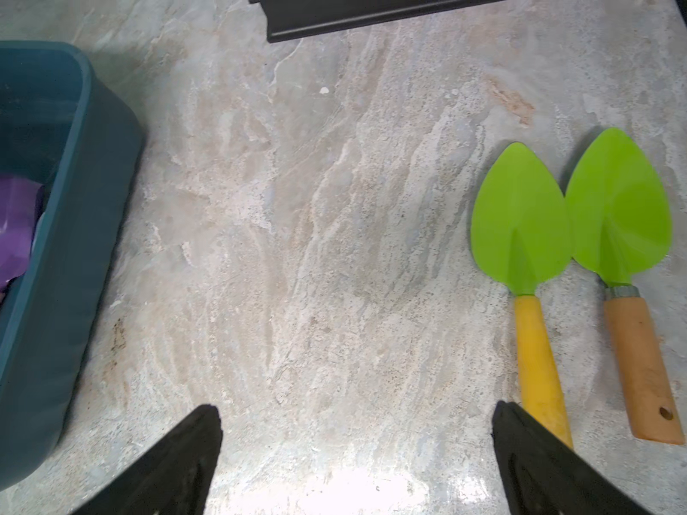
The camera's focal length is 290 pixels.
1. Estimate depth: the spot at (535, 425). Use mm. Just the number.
80
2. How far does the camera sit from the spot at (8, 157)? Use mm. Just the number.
308
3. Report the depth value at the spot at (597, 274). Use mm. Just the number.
215
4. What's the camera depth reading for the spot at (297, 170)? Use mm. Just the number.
262
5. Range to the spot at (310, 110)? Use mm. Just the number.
272
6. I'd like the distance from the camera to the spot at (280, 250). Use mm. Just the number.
251
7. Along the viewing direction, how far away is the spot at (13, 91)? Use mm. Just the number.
287
